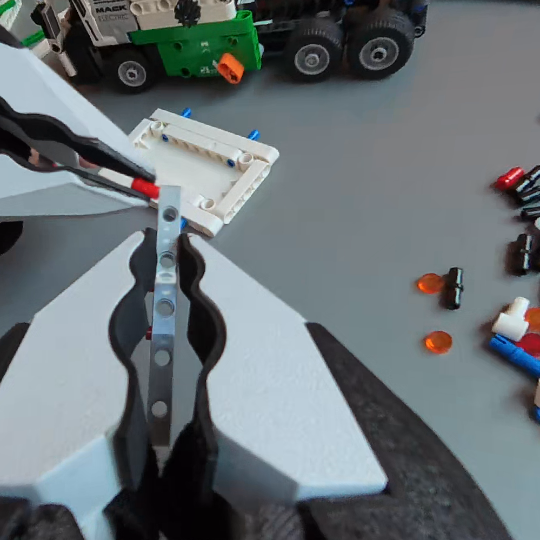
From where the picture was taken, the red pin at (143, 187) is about 5.6 inches away.
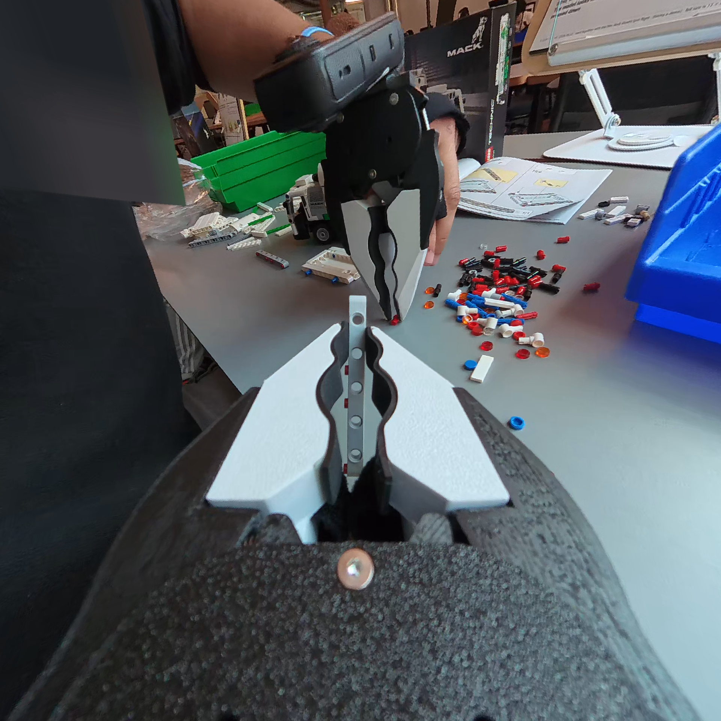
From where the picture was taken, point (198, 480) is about 2.7 inches away.
